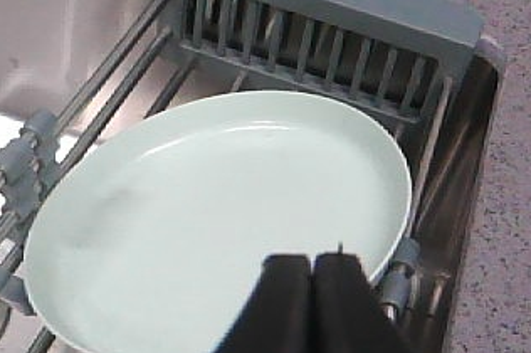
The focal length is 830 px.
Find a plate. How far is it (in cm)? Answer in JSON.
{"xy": [145, 249], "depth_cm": 40.8}
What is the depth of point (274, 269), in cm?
10.9
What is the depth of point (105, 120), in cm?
44.8
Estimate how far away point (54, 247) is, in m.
0.402
